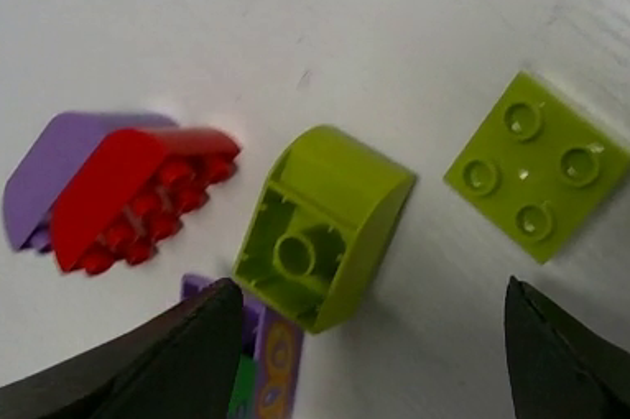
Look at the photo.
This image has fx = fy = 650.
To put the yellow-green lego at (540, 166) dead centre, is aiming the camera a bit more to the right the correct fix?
yes

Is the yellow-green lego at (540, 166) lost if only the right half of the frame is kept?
no

